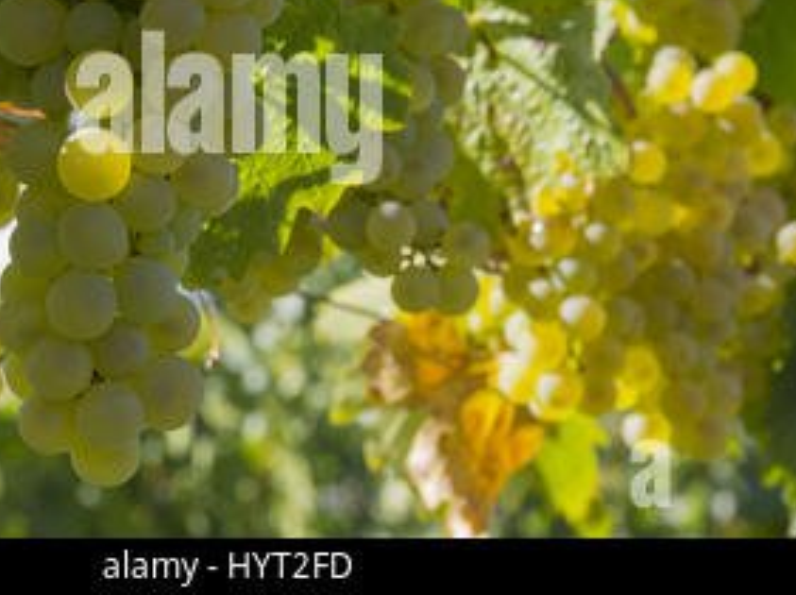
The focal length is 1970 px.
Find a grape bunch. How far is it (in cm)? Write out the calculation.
Location: (652, 267)
Endpoints: (590, 412), (740, 55)
Size in the image = √((740 − 590)² + (412 − 55)²) = 387 px
True size ≈ 12.5 cm
Depth = focal length × true size ÷ size in the image = 1970 × 12.5 ÷ 387 = 63.6 cm
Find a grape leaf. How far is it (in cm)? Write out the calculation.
Location: (298, 168)
Endpoints: (216, 284), (361, 7)
Size in the image = √((361 − 216)² + (284 − 7)²) = 313 px
True size ≈ 7.4 cm
Depth = focal length × true size ÷ size in the image = 1970 × 7.4 ÷ 313 = 46.6 cm
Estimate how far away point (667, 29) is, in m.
0.667
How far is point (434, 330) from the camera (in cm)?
68.3
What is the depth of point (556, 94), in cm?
59.8
